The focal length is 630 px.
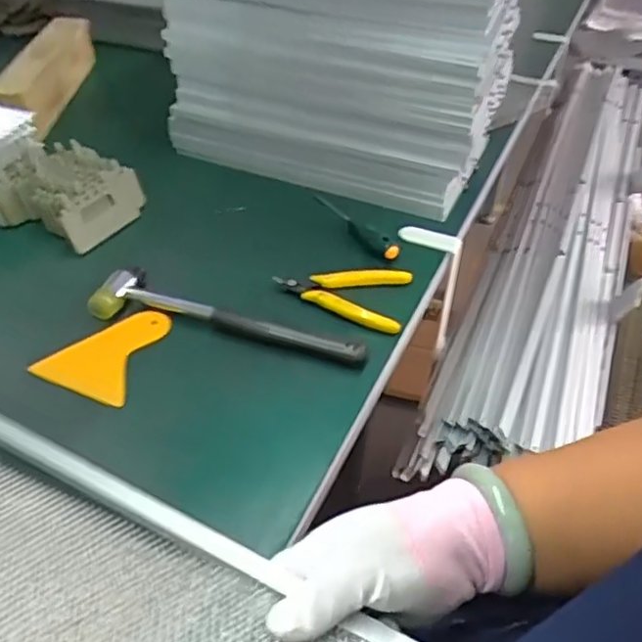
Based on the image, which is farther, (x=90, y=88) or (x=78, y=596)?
(x=90, y=88)

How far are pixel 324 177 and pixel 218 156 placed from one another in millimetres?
139

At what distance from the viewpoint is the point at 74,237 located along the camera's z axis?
600mm

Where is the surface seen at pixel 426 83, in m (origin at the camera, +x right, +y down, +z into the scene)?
(0.099, -0.224, 0.597)

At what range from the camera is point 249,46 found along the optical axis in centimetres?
66.3

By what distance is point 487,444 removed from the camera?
2.145 ft

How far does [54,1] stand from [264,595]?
41.04 inches

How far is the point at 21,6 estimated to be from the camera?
109.2 cm

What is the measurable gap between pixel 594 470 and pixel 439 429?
329 mm

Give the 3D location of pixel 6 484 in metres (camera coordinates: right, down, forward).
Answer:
(-0.197, 0.103, 0.397)

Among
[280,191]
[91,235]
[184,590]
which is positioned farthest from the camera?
[280,191]

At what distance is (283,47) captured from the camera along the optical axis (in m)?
0.651

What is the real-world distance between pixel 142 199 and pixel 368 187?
0.241 meters

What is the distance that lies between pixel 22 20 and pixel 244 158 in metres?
0.638

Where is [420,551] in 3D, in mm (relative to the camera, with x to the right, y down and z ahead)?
(50, 116, 319)

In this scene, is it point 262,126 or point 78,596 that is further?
point 262,126

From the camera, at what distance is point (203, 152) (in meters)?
0.753

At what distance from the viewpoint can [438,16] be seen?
56.8cm

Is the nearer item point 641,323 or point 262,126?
point 262,126

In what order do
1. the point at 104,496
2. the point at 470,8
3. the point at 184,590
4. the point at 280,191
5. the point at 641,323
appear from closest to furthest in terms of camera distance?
1. the point at 184,590
2. the point at 104,496
3. the point at 470,8
4. the point at 280,191
5. the point at 641,323

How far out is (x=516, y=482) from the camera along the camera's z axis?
352 millimetres

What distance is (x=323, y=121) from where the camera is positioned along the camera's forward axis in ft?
2.173

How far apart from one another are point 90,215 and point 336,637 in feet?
1.502
